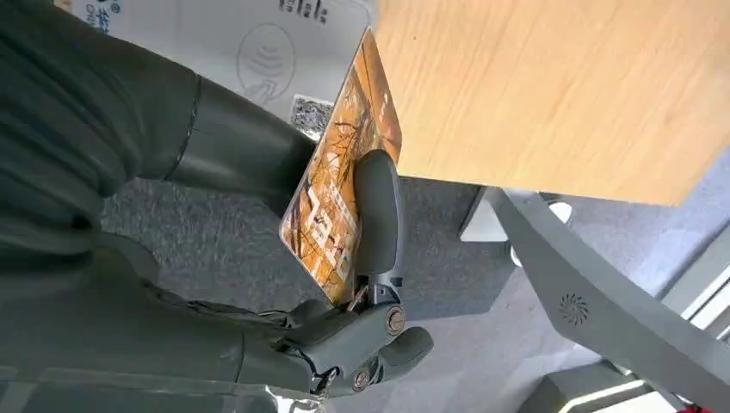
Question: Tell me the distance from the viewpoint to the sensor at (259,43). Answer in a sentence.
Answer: Its depth is about 0.170 m.

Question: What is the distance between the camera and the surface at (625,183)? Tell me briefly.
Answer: 0.385 m or so.

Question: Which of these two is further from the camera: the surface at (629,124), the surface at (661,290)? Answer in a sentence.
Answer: The surface at (661,290) is further.

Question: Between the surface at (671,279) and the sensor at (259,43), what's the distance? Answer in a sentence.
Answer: It's about 3.193 m.

